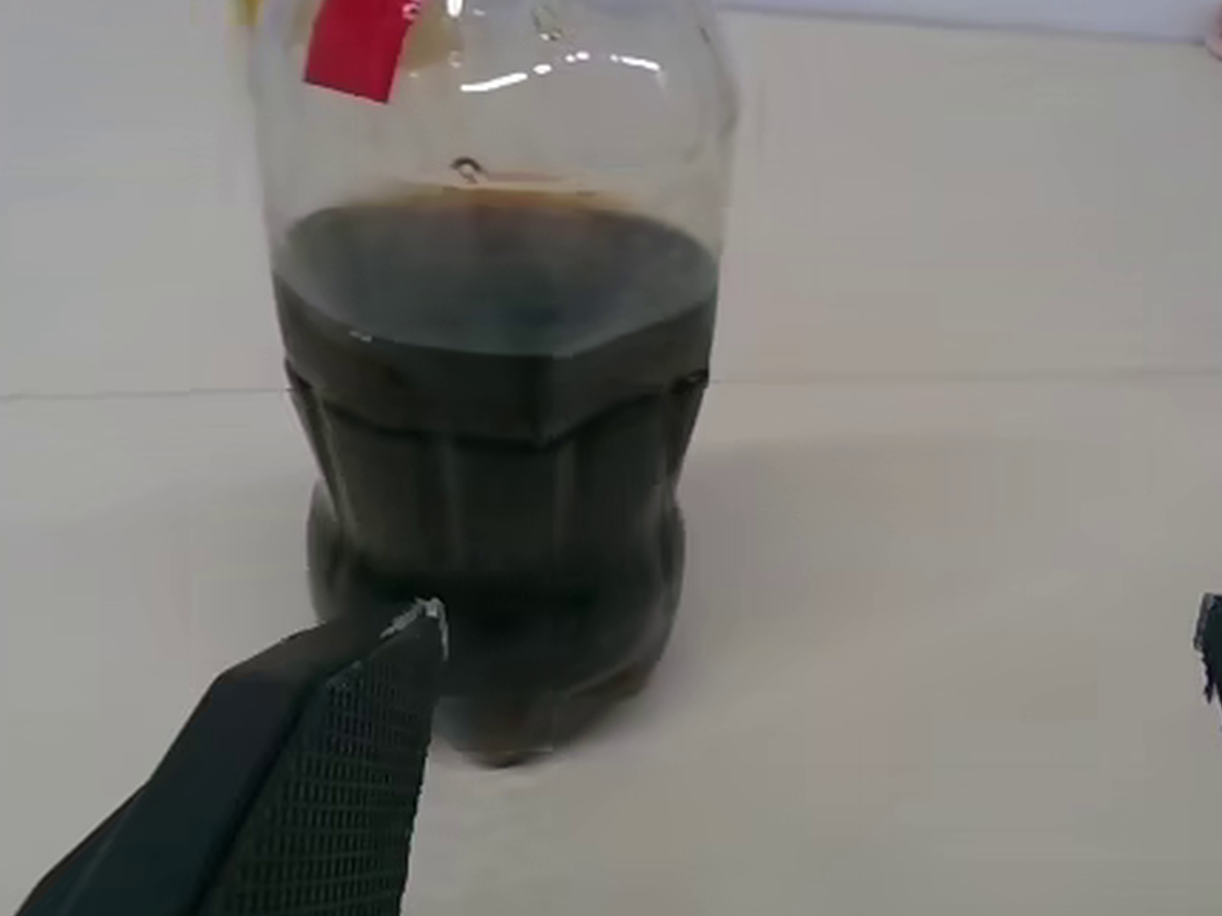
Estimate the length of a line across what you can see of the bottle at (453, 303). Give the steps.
Actual size ≈ 5.9 cm
Endpoints: (279, 303), (715, 303)
Size in the image = 715 - 279 = 436 px
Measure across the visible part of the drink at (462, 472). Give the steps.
Actual size ≈ 5.2 cm
Endpoints: (319, 458), (674, 494)
Size in the image = sqrt((674 - 319)^2 + (494 - 458)^2) = 357 px
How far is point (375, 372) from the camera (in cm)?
14.1
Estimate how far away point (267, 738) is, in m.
0.07
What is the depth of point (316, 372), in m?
0.14
